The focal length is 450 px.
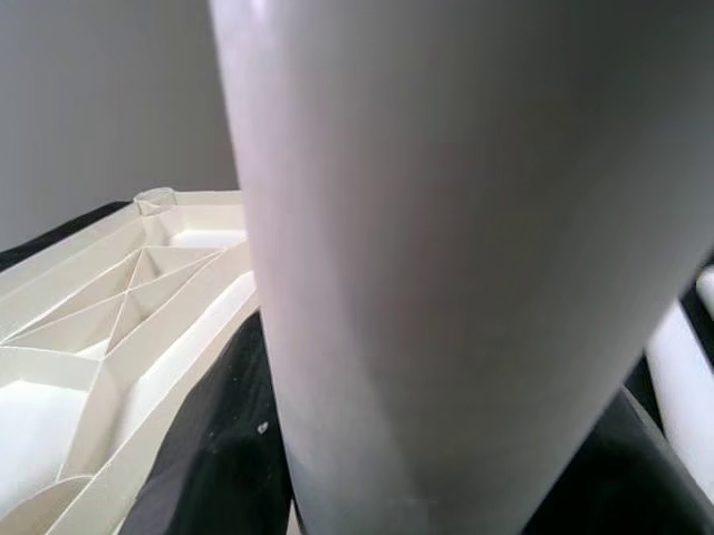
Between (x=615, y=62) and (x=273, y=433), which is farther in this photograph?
(x=273, y=433)

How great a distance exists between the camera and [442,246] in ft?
0.14

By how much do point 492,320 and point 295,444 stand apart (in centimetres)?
3.2

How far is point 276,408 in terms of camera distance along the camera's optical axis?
0.06 meters

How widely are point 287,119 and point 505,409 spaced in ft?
0.14

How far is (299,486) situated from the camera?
0.214ft

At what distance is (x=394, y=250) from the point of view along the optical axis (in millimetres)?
44

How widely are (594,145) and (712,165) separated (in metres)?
0.01

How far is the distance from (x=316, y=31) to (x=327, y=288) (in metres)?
0.03

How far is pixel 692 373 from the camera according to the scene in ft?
0.70

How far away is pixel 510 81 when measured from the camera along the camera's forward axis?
3.6 centimetres

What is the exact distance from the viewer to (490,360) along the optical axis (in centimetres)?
5.0

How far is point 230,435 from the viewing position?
0.06m

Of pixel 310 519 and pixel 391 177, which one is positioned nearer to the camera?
pixel 391 177

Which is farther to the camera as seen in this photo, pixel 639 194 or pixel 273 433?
pixel 273 433

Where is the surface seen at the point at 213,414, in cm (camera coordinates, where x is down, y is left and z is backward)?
(2.0, 1.9, -6.1)

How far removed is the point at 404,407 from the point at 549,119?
3.6 cm

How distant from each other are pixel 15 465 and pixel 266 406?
0.22m

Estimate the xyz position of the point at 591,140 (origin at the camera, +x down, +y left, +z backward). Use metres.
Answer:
(-0.010, -0.020, -0.038)

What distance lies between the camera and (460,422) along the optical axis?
0.06 m

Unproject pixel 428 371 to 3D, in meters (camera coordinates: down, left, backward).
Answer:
(0.012, -0.008, -0.051)
